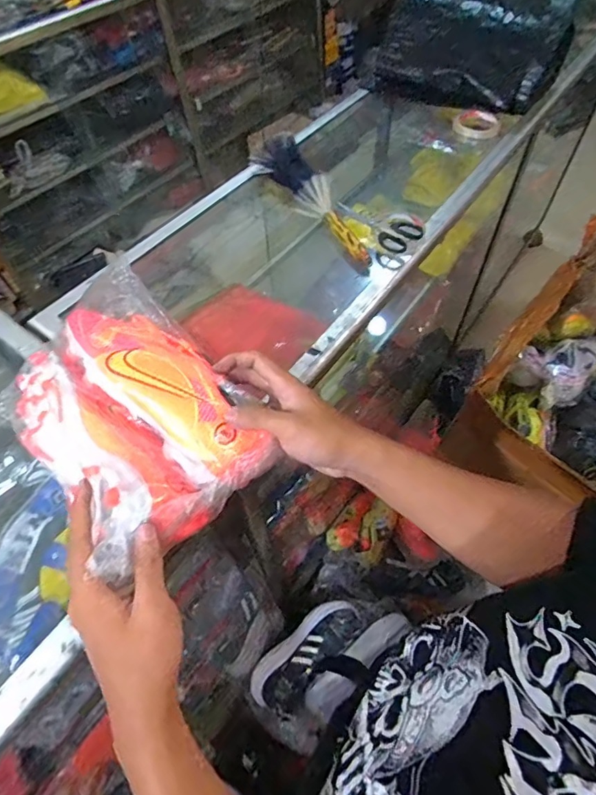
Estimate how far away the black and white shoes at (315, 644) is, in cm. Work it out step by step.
Edge pixels: (252, 700), (410, 625)
Real span: about 38.3 cm
Apparent span = sqrt((410 - 252)^2 + (700 - 625)^2) = 175 px
Focal length: about 480 px
Distance = focal length * real span / apparent span = 480 * 38.3 / 175 = 105.1 cm
